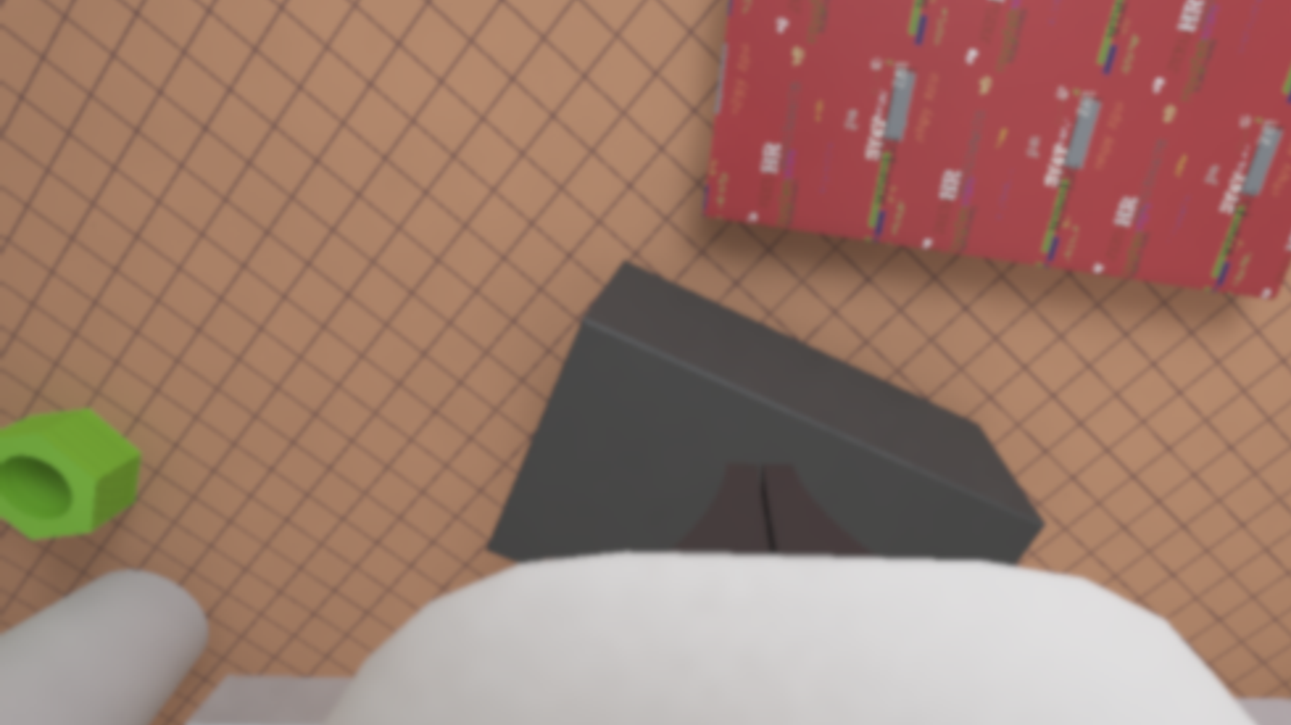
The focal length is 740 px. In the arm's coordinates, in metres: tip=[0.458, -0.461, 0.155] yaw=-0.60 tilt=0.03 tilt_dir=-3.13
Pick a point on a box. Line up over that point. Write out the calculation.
Box: pixel (744, 399)
Spot straight below the gripper: (754, 258)
Offset right in the picture ≈ -0.003 m
Offset up in the picture ≈ -0.021 m
Picture right, in the arm's axes = (cos(yaw), sin(yaw)) = (cos(-0.60), sin(-0.60)) = (0.825, -0.565)
Picture up, in the arm's axes = (-sin(yaw), cos(yaw)) = (0.565, 0.825)
Move = offset right × picture right + offset up × picture up = -0.003 × (0.825, -0.565) + (-0.021) × (0.565, 0.825) = (-0.014, -0.016) m
Target = tip + move = (0.458, -0.461) + (-0.014, -0.016) = (0.444, -0.477) m
Length of the move = √((-0.014)² + (-0.016)²) = 0.021 m
Lined up already (within 0.02 m)? 0.021 ≥ 0.02, so no
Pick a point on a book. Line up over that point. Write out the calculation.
Book: pixel (1055, 6)
Spot straight below the gripper: (754, 258)
Offset right in the picture ≈ 0.077 m
Offset up in the picture ≈ 0.076 m
Picture right, in the arm's axes = (cos(yaw), sin(yaw)) = (cos(-0.60), sin(-0.60)) = (0.825, -0.565)
Picture up, in the arm's axes = (-sin(yaw), cos(yaw)) = (0.565, 0.825)
Move = offset right × picture right + offset up × picture up = 0.077 × (0.825, -0.565) + 0.076 × (0.565, 0.825) = (0.106, 0.019) m
Target = tip + move = (0.458, -0.461) + (0.106, 0.019) = (0.564, -0.442) m
Length of the move = √(0.106² + 0.019²) = 0.108 m
Lined up already (within 0.02 m)? 0.108 ≥ 0.02, so no
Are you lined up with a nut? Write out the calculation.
Nut: pixel (80, 457)
Spot straight below the gripper: (754, 258)
Offset right in the picture ≈ -0.225 m
Offset up in the picture ≈ -0.074 m
Picture right, in the arm's axes = (cos(yaw), sin(yaw)) = (cos(-0.60), sin(-0.60)) = (0.825, -0.565)
Picture up, in the arm's axes = (-sin(yaw), cos(yaw)) = (0.565, 0.825)
Move = offset right × picture right + offset up × picture up = -0.225 × (0.825, -0.565) + (-0.074) × (0.565, 0.825) = (-0.227, 0.066) m
Target = tip + move = (0.458, -0.461) + (-0.227, 0.066) = (0.231, -0.395) m
Length of the move = √((-0.227)² + 0.066²) = 0.236 m
Lined up (within 0.02 m)? 0.236 ≥ 0.02, so no
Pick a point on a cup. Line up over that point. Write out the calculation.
Cup: pixel (82, 702)
Spot straight below the gripper: (754, 258)
Offset right in the picture ≈ -0.210 m
Offset up in the picture ≈ -0.140 m
Picture right, in the arm's axes = (cos(yaw), sin(yaw)) = (cos(-0.60), sin(-0.60)) = (0.825, -0.565)
Picture up, in the arm's axes = (-sin(yaw), cos(yaw)) = (0.565, 0.825)
Move = offset right × picture right + offset up × picture up = -0.210 × (0.825, -0.565) + (-0.140) × (0.565, 0.825) = (-0.252, 0.003) m
Target = tip + move = (0.458, -0.461) + (-0.252, 0.003) = (0.206, -0.458) m
Length of the move = √((-0.252)² + 0.003²) = 0.252 m
Lined up already (within 0.02 m)? 0.252 ≥ 0.02, so no
